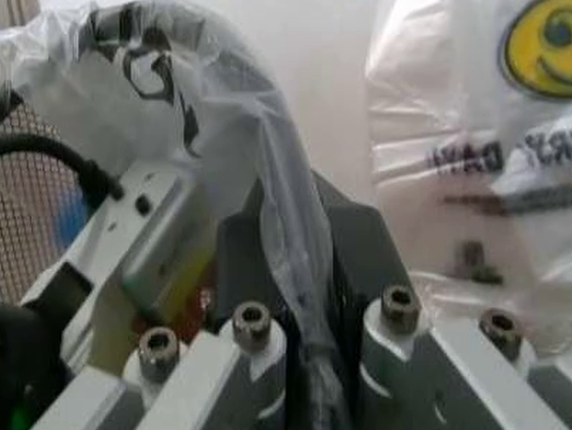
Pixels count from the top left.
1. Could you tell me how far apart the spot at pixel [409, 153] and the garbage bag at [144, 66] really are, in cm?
29.8 cm
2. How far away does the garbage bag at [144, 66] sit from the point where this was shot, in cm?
14.3 cm
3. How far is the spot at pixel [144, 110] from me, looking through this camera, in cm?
15.1 cm
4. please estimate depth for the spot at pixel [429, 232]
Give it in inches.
16.0 in
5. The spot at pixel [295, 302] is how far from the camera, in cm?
10.3 cm
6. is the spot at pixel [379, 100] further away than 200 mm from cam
yes
